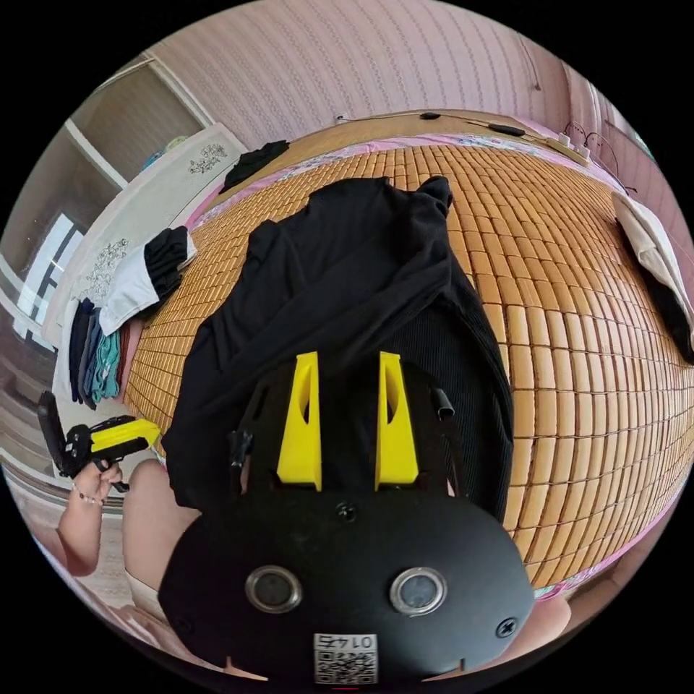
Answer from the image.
### Along the viewing direction, how far away is point 464,306 (mm)? No need to be exact.
About 156 millimeters.

### Looking at this photo, what's the depth of point 212,222 (mm)? No need to be exact.
600 millimeters from the camera.

### how far between point 213,359 and point 212,222
[mm] No need to be exact.
Roughly 730 millimeters in a straight line.

### Distance from camera: which is greater, point 512,418 or point 205,463?
Point 205,463 is farther.

